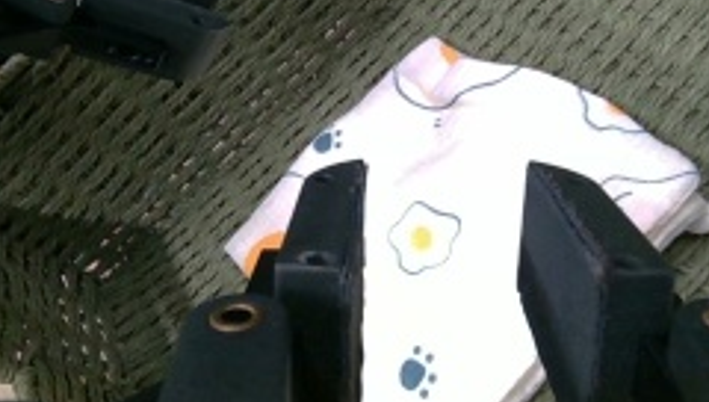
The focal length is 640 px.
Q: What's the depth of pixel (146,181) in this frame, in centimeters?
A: about 33.2 centimeters
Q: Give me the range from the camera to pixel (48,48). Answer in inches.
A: about 6.5 inches
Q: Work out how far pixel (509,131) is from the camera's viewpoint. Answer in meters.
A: about 0.239 meters
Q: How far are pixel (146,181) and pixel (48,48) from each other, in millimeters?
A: about 171 millimeters
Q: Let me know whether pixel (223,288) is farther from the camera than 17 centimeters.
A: yes
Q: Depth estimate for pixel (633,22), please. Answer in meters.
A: about 0.268 meters
